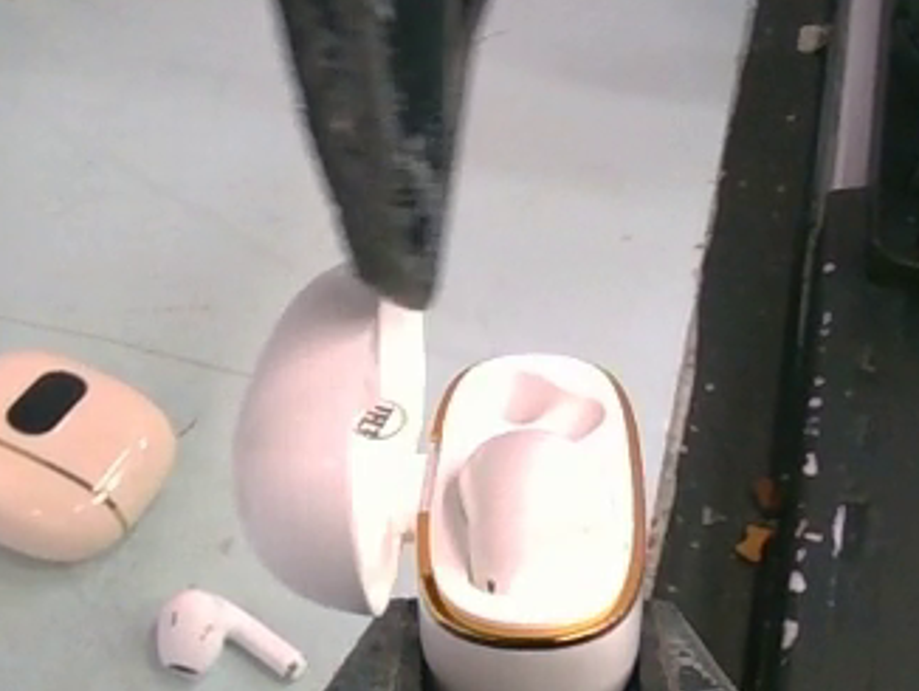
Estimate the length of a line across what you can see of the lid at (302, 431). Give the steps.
Actual span: about 1.8 cm
Opposite edges: (238, 420), (418, 453)
Span in pixels = sqrt((418 - 238)^2 + (453 - 420)^2) = 183 px
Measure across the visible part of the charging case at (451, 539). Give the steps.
Actual span: about 4.1 cm
Opposite edges: (234, 457), (642, 613)
Span in pixels = sqrt((642 - 234)^2 + (613 - 457)^2) = 437 px
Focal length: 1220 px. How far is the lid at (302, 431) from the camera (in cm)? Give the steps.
Depth = focal length * actual span / span in pixels = 1220 * 1.8 / 183 = 12.0 cm
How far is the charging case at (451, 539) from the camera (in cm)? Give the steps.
Depth = focal length * actual span / span in pixels = 1220 * 4.1 / 437 = 11.4 cm
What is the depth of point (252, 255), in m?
0.326
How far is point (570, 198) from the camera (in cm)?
34.6
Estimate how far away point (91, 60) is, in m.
0.367
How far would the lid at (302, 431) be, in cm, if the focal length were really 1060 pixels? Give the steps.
Depth = focal length * actual span / span in pixels = 1060 * 1.8 / 183 = 10.4 cm
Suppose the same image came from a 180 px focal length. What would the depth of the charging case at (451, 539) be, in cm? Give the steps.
Depth = focal length * actual span / span in pixels = 180 * 4.1 / 437 = 1.7 cm
